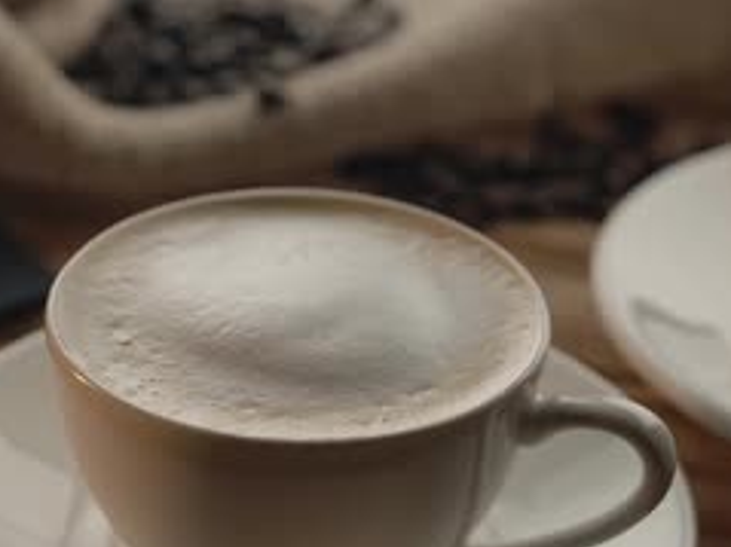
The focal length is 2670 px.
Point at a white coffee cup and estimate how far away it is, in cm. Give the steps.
Location: (328, 484)
Edge pixels: (77, 459), (671, 478)
Size in pixels = √((671 - 77)² + (478 - 459)²) = 594 px
True size ≈ 10.8 cm
Distance = focal length × true size / size in pixels = 2670 × 10.8 / 594 = 48.5 cm
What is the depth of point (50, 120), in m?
0.660
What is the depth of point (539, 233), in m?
0.677
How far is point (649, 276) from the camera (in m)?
0.621
